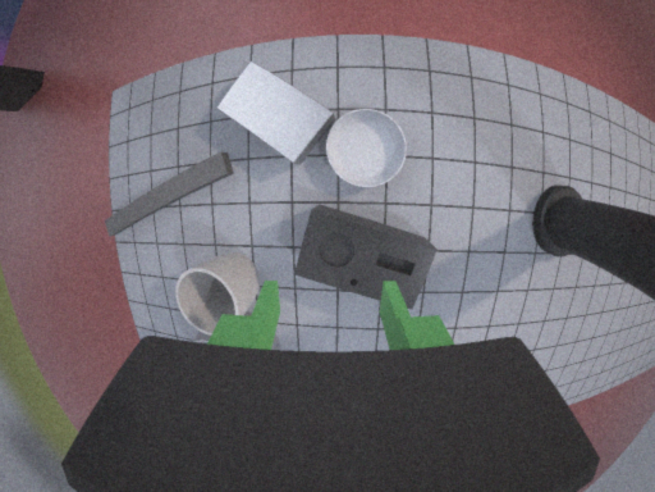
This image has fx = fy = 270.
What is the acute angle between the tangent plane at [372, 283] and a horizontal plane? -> roughly 0°
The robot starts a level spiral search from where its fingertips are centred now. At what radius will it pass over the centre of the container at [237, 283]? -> roughly 151 mm
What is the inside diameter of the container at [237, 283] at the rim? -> roughly 69 mm
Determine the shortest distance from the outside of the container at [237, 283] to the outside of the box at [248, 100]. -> roughly 121 mm
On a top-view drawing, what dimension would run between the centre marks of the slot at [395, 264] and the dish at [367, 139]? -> roughly 112 mm
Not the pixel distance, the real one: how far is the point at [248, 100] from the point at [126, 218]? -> roughly 244 mm
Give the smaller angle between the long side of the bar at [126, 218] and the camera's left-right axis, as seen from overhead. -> roughly 18°
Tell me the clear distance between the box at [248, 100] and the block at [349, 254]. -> roughly 47 mm
